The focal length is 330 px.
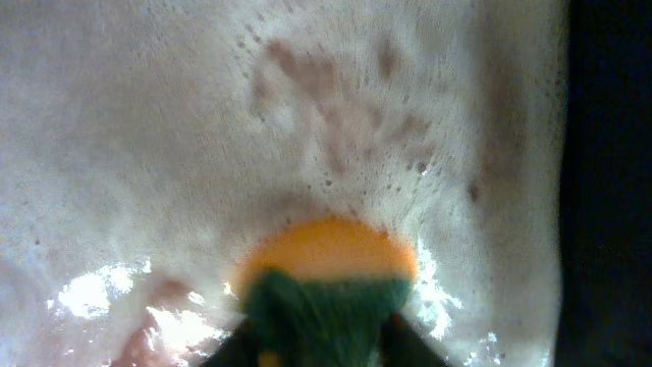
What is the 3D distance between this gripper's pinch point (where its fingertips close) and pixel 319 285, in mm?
17

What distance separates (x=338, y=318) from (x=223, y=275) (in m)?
0.03

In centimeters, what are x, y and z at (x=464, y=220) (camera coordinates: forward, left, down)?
(8.3, -3.4, 0.9)

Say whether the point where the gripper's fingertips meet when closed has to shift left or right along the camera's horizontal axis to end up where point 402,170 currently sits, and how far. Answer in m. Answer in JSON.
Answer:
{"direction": "right", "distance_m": 0.019}

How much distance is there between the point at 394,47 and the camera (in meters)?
0.08

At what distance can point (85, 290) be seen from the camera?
82mm

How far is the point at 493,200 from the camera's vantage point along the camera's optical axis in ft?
0.27

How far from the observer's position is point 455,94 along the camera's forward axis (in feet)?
0.26

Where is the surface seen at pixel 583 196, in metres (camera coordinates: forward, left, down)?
(0.077, -0.060, 0.003)

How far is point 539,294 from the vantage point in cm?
8.4

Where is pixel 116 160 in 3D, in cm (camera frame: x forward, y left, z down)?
(7.9, 5.1, -0.6)

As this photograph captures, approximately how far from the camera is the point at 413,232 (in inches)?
3.29

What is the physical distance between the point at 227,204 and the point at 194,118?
0.02 m

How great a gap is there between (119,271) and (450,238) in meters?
0.08

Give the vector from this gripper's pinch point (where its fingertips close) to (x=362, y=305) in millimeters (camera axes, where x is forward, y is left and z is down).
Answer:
(-14, -10, -4)

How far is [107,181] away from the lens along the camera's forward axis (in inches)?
3.14

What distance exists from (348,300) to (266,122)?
0.05 m

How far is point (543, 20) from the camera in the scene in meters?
0.07

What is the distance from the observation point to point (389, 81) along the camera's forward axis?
78 mm

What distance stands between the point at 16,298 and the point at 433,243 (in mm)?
105

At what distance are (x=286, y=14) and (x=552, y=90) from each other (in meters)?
0.06
